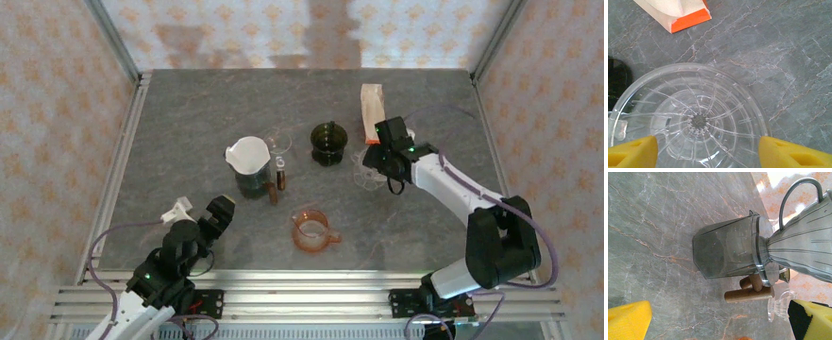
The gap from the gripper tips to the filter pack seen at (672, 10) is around 6 inches.
